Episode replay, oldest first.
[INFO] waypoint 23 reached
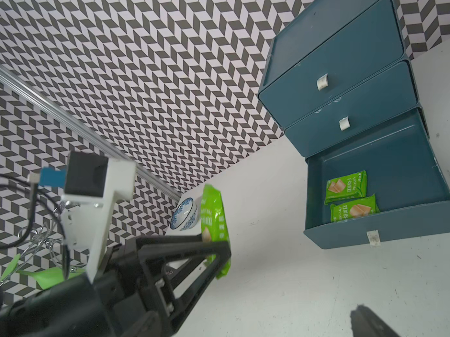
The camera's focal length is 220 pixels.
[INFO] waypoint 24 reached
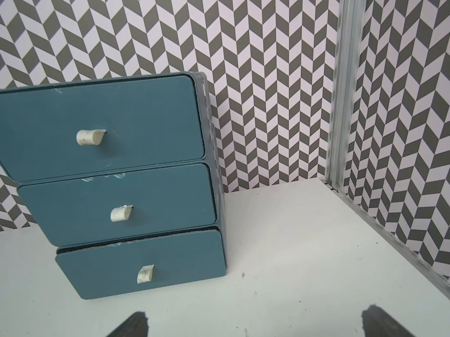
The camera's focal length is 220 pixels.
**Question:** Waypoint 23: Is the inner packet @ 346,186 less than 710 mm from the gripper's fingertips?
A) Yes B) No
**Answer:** A

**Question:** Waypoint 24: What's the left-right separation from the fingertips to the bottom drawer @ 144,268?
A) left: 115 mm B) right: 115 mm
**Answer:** A

